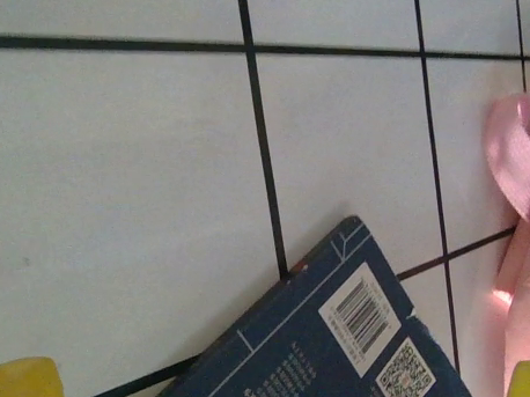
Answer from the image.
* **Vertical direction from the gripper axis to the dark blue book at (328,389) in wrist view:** Down.
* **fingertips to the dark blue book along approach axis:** 2.1 inches.
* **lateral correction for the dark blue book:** Right.
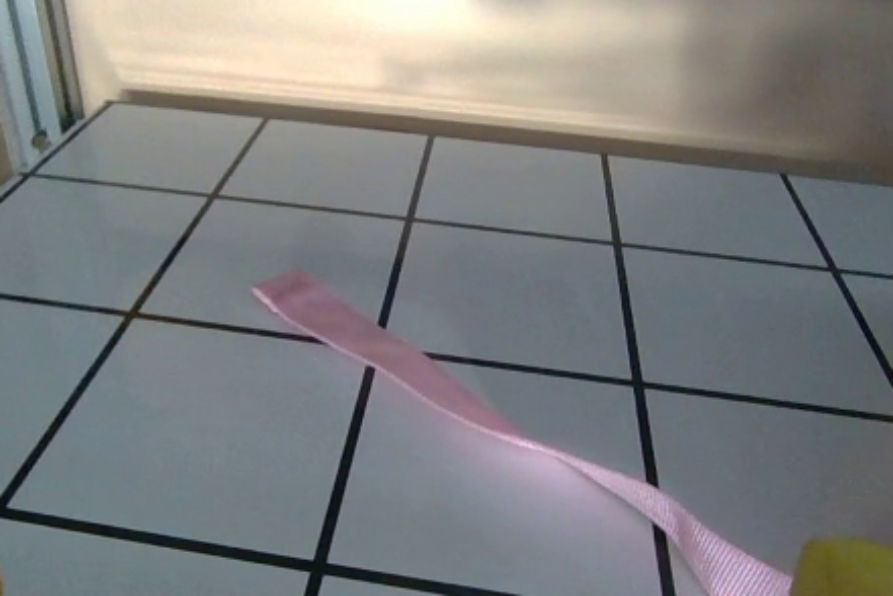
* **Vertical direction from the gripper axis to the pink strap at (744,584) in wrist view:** Down.
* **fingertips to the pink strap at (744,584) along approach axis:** 3.6 inches.
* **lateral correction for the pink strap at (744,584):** Right.
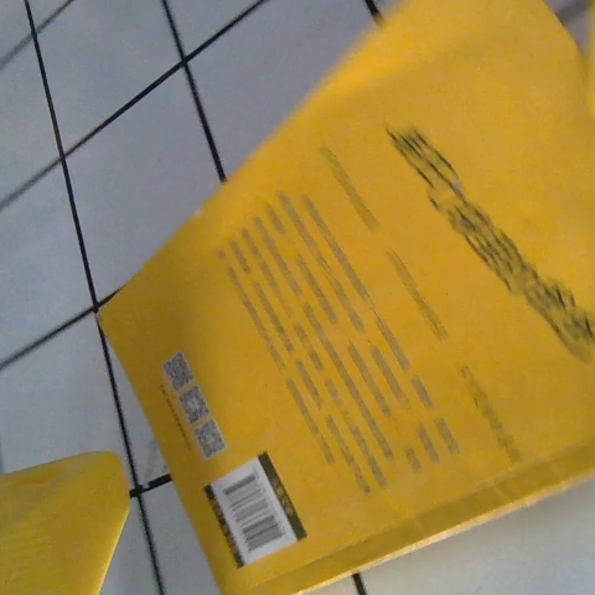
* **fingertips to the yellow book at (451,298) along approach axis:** 2.6 inches.
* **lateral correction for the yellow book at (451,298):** Right.
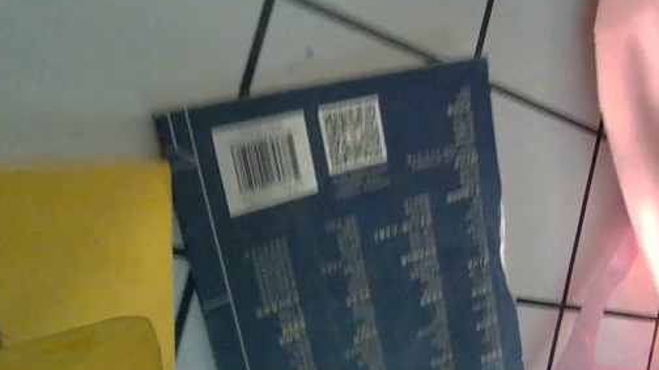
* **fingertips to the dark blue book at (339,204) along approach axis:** 4.0 inches.
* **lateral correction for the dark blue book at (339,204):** Left.
